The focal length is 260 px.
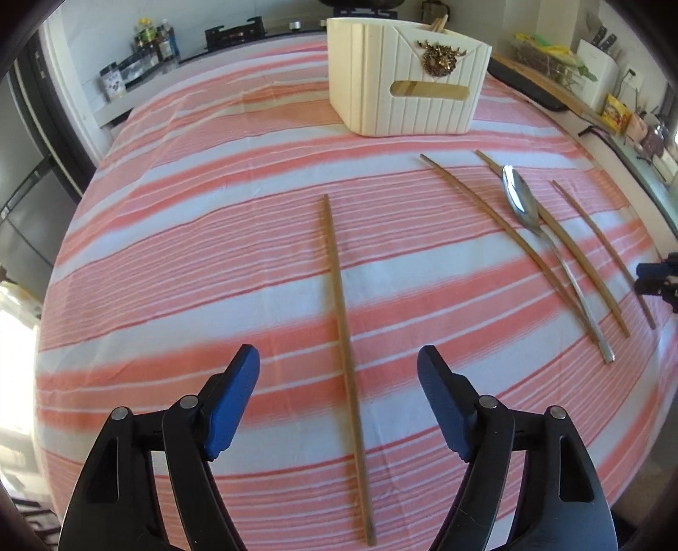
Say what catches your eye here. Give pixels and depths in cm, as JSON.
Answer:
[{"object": "striped tablecloth", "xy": [190, 254], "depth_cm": 17.4}, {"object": "lone chopstick", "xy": [343, 323], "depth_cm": 14.8}, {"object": "white utensil holder", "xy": [406, 80], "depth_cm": 18.7}]

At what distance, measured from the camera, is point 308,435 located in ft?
0.39

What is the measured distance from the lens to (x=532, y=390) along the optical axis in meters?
0.12

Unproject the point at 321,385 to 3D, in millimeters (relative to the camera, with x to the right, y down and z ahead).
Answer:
(-8, 56, 131)

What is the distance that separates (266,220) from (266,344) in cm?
9.3

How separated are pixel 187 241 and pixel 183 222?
0.078 feet

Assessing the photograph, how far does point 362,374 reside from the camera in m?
0.13

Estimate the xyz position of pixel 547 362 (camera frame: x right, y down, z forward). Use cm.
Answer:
(14.2, 5.5, 12.8)

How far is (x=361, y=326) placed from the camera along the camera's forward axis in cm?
14.7

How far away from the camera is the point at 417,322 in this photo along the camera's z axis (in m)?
0.15

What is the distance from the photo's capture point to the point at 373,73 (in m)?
0.18

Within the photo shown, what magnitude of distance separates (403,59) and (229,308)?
0.818 ft

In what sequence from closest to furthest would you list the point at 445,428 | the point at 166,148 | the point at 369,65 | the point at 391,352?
1. the point at 445,428
2. the point at 391,352
3. the point at 369,65
4. the point at 166,148

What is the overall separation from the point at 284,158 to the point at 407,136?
0.14m

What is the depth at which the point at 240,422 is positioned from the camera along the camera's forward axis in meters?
0.12

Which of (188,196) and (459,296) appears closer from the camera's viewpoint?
(459,296)

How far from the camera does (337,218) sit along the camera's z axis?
18.6 cm
